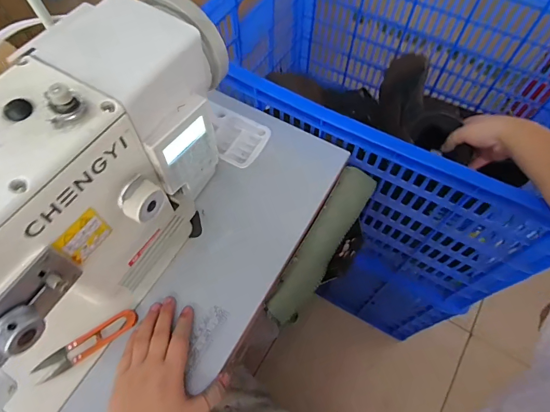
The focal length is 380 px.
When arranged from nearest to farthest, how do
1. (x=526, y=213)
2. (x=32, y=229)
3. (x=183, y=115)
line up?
1. (x=32, y=229)
2. (x=183, y=115)
3. (x=526, y=213)

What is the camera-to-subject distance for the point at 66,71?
31.3 cm

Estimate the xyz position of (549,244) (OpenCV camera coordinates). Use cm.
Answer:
(37.6, 5.3, 51.1)

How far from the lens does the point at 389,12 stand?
828 mm

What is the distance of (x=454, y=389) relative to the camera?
1199 millimetres

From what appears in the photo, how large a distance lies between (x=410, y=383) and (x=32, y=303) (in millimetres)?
1224

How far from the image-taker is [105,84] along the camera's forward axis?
1.009 ft

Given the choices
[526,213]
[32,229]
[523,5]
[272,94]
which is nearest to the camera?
[32,229]

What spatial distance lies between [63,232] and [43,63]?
14.4cm

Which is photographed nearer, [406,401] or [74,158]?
[74,158]

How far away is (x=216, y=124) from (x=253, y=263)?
0.766 feet

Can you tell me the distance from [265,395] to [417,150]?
0.462m

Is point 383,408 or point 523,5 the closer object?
point 523,5

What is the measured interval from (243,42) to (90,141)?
0.532m

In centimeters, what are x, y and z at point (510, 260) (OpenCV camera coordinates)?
(36.8, 8.6, 58.4)

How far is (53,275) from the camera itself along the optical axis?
321mm

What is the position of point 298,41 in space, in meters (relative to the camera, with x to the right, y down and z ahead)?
(0.063, -0.433, 0.991)

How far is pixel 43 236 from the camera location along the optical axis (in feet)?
0.985

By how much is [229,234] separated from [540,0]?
0.698m

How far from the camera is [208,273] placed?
61.1cm

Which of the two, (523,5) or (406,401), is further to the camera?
(406,401)

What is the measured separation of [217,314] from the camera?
0.449 metres

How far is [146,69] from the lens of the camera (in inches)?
12.58
